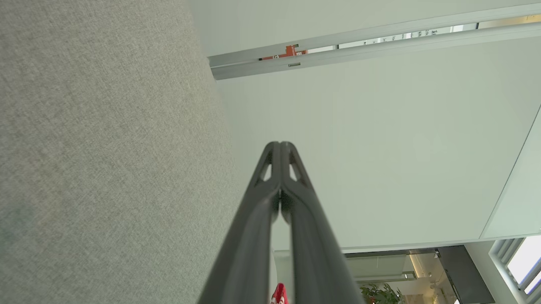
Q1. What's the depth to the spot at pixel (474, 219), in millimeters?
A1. 979 millimeters

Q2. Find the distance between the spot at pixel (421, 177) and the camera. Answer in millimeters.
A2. 877 millimeters

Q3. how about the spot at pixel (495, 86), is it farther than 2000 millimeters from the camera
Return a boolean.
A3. false

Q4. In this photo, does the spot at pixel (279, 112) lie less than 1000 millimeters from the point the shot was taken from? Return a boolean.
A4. true

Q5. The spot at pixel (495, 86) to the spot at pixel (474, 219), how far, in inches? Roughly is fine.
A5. 23 inches

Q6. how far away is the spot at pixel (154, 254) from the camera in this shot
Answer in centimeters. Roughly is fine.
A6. 22 centimeters

